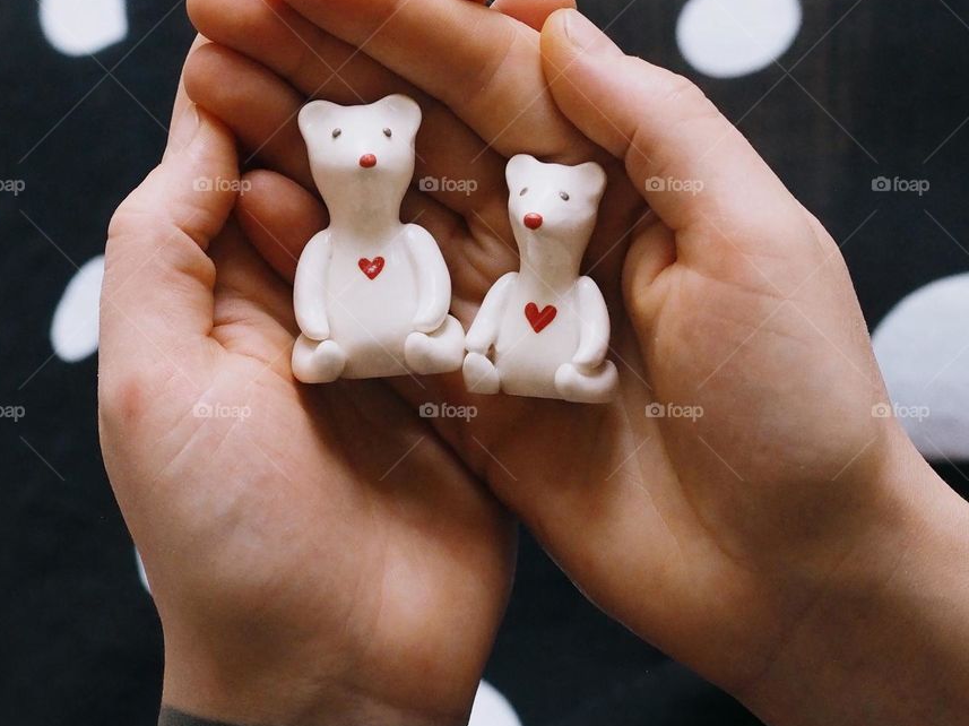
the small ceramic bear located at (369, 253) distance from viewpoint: 15 inches.
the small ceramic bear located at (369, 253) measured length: 2 inches.
